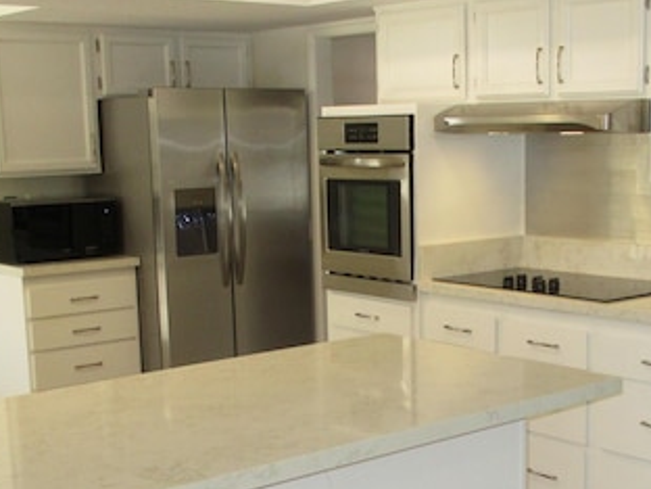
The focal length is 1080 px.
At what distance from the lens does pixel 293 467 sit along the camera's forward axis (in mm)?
2165

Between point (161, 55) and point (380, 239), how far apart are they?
6.15 feet

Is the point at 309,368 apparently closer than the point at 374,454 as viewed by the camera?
No

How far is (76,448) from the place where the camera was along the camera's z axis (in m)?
2.30

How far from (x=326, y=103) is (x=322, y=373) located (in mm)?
3080

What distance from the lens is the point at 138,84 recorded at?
231 inches

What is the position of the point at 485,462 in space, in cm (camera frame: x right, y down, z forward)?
(42, 58, 283)

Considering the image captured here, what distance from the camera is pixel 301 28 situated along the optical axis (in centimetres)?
583

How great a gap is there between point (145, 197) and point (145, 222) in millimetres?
126

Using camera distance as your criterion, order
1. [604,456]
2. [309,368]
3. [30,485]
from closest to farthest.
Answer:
[30,485], [309,368], [604,456]

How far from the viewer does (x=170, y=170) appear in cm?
536

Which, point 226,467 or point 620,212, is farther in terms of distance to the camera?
point 620,212

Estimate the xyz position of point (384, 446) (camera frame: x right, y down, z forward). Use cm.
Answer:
(13, 43, 231)

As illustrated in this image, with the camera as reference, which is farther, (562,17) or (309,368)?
(562,17)

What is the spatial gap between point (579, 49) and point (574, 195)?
0.79 meters

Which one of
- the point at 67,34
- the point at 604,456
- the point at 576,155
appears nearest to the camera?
the point at 604,456

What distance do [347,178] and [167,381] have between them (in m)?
2.16

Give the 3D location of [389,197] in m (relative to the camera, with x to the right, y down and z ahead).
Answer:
(0.28, -0.20, 4.69)

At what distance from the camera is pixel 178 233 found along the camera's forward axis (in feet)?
17.7

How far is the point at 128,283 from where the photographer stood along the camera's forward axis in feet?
18.4

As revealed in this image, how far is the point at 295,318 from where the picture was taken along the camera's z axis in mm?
5810

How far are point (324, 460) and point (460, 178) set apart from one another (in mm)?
2691

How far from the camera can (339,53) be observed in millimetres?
5909
